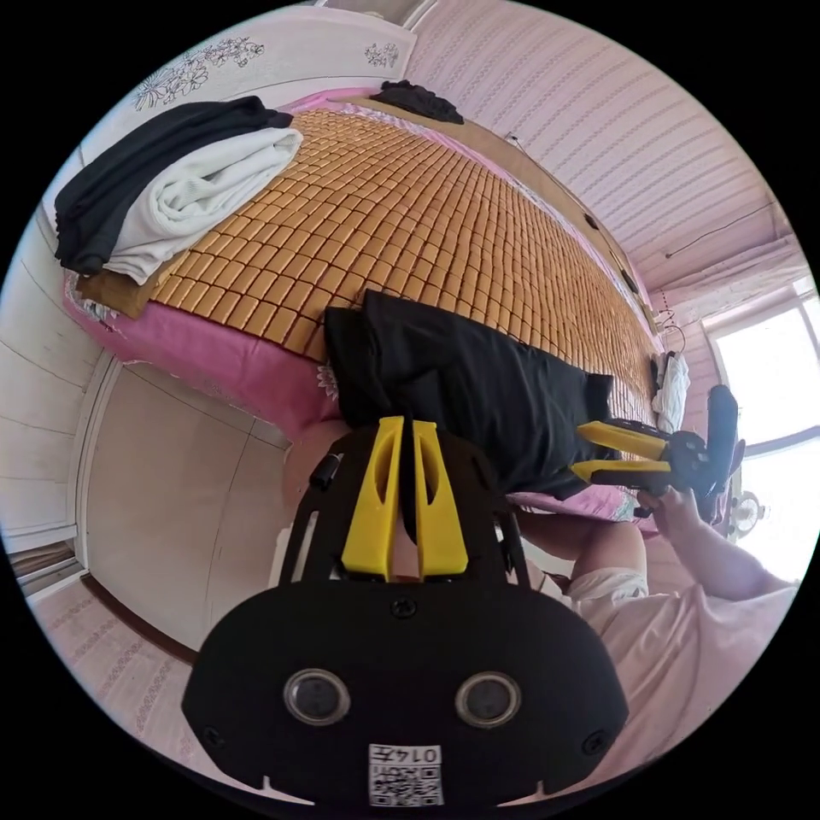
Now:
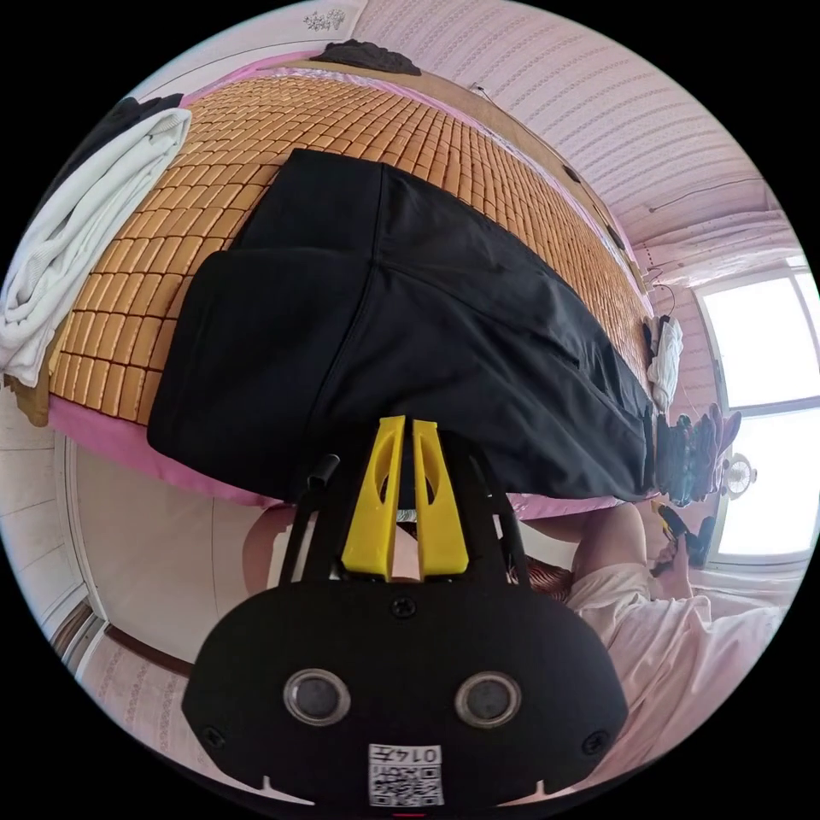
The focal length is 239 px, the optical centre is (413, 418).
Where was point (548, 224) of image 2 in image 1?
[559, 263]
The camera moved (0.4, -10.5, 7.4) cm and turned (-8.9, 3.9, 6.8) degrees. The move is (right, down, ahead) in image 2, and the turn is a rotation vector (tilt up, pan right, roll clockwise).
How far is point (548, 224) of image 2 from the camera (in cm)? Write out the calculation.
In image 1: (559, 263)
Lens distortion: too large to triangulate
Depth ≈ 40.2 cm
